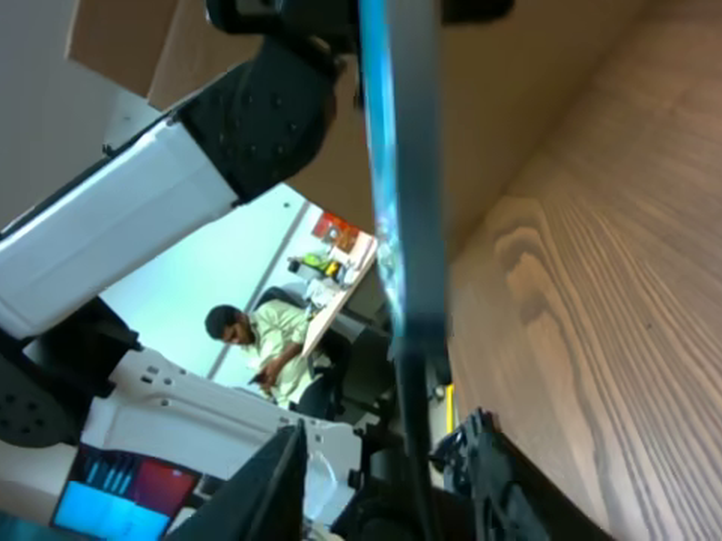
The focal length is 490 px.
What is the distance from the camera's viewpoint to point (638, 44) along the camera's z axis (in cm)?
63.5

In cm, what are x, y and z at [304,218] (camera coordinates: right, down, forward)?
(-27.3, -25.6, 242.2)

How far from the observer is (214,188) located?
260 millimetres

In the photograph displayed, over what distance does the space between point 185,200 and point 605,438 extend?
360 millimetres

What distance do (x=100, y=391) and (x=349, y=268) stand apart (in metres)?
1.880

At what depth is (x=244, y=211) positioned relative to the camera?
2451 millimetres

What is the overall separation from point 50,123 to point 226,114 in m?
2.504

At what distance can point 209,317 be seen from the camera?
2703 millimetres

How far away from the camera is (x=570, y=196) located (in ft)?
2.002

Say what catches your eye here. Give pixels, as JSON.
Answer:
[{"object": "cable", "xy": [418, 436]}]

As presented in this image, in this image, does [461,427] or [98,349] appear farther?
[461,427]

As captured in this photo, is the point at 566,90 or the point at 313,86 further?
the point at 566,90

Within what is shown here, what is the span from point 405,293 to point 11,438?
36.6 cm

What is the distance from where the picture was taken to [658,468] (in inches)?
12.94

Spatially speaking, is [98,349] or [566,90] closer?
[98,349]

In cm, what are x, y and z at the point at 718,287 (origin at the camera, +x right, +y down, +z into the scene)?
(27.1, 1.3, 35.1)

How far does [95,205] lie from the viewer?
0.270m

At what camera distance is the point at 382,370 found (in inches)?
95.06
